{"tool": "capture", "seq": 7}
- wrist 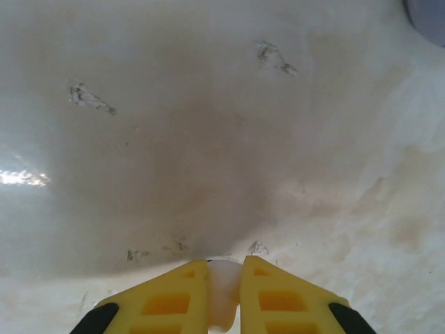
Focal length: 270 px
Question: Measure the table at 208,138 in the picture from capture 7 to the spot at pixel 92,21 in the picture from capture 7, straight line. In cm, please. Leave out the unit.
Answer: 4.2

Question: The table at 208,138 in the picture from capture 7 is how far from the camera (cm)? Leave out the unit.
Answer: 8.4

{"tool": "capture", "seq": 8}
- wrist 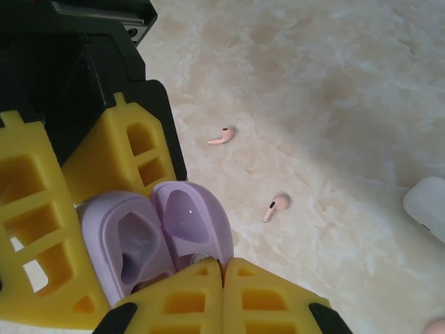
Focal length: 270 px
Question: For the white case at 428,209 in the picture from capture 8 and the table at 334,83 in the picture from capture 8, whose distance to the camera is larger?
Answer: table

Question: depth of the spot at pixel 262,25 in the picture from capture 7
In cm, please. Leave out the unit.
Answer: 7.5

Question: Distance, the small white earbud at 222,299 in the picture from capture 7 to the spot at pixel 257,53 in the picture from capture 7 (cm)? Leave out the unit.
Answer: 7.8

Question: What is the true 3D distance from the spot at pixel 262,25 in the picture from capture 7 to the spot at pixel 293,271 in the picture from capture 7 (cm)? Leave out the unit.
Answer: 10.0

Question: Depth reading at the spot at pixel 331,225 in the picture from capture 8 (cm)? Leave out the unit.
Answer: 27.0

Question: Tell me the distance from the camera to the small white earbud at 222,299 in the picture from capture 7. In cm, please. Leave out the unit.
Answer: 9.0

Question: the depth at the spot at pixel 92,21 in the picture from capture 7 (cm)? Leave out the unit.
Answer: 6.3

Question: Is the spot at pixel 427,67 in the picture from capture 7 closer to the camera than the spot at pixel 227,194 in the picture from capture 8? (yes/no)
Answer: Yes.

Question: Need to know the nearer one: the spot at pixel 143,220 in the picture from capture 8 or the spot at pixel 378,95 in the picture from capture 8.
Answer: spot at pixel 143,220 in the picture from capture 8

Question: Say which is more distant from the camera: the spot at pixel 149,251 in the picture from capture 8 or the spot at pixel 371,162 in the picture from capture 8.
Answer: spot at pixel 371,162 in the picture from capture 8

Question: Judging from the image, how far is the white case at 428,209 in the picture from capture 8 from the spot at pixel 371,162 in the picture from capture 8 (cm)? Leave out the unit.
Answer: 6.6

